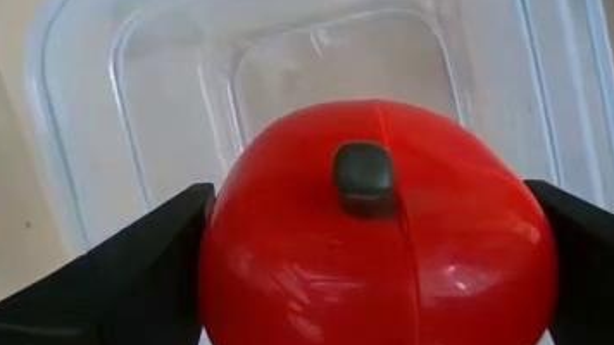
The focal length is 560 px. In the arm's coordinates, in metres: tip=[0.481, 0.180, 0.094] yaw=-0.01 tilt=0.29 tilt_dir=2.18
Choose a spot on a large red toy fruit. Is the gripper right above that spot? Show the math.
Large red toy fruit: at (382, 257)
Where the gripper would land: (374, 207)
Error right in the picture ~ 0.003 m
Error up in the picture ~ 0.003 m
Picture right, in the arm's axes = (cos(yaw), sin(yaw)) = (cos(-0.01), sin(-0.01)) = (1.000, -0.010)
Picture up, in the arm's axes = (-sin(yaw), cos(yaw)) = (0.010, 1.000)
Move = error right * picture right + error up * picture up = 0.003 * (1.000, -0.010) + 0.003 * (0.010, 1.000) = (0.003, 0.003) m
New position = tip + move = (0.481, 0.180) + (0.003, 0.003) = (0.484, 0.183) m
Distance to move = sqrt(0.003**2 + 0.003**2) = 0.004 m
Lined up (within 0.02 m)? 0.004 < 0.02, so yes
